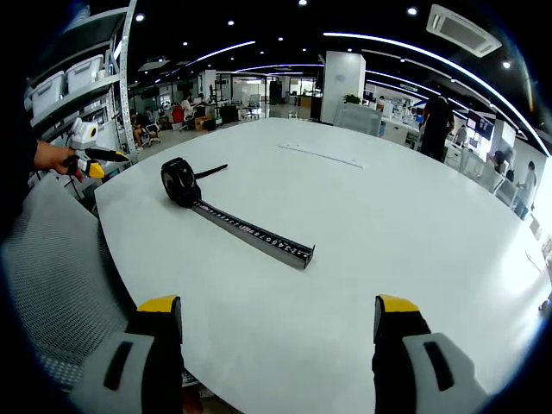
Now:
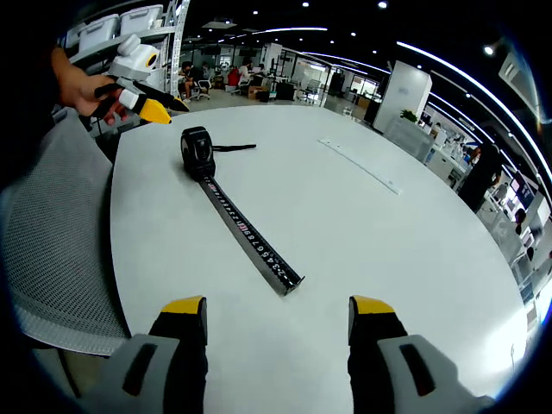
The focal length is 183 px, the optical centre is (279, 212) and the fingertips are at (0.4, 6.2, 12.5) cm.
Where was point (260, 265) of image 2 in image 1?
[273, 252]
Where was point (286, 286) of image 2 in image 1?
[303, 259]
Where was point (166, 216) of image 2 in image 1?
[171, 243]
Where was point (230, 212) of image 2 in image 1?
[230, 221]
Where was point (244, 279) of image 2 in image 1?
[261, 271]
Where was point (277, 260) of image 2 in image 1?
[286, 243]
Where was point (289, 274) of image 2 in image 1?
[301, 249]
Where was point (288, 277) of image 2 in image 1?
[301, 252]
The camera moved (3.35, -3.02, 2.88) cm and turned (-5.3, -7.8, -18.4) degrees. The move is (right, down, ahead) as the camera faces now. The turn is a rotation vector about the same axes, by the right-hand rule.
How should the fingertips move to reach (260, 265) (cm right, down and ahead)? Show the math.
Same point in image 1: (273, 252)
Lens distortion: small
Without the rotation = (273, 252) rotated by (5.3, 7.8, 18.4) degrees = (288, 235)
Shift in y = 235 - 265 = -30 px
Pixels from centre = 235 - 212 = 23 px
Depth = (focal length * move down - pixels from centre * move ahead) / shift = (183 * (-3.02) - 23 * 2.88) / (-30) = (-552.66 - 66.24) / (-30) = -618.9 / (-30) = 20.6 cm
Right of the camera ≈ -2.2 cm
Down from the camera ≈ 6.2 cm
Offset = (right, down, depth) - fingertips = (-2.2, 6.2, 20.6) - (0.4, 6.2, 12.5) = (-2.6, 0.0, 8.1) cm
If I closed now, would that point be between the fingertips? no
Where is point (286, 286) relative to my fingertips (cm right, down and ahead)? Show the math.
Same point in image 1: (303, 259)
Lens distortion: small
Without the rotation = (303, 259) rotated by (5.3, 7.8, 18.4) degrees = (314, 251)
Shift in y = 251 - 286 = -35 px
Pixels from centre = 251 - 212 = 39 px
Depth = (focal length * move down - pixels from centre * move ahead) / shift = (183 * (-3.02) - 39 * 2.88) / (-35) = (-552.66 - 112.32) / (-35) = -664.98 / (-35) = 19.0 cm
Right of the camera ≈ 0.8 cm
Down from the camera ≈ 8.2 cm
Offset = (right, down, depth) - fingertips = (0.8, 8.2, 19.0) - (0.4, 6.2, 12.5) = (0.4, 2.0, 6.5) cm
If I closed now, would that point be between the fingertips? no
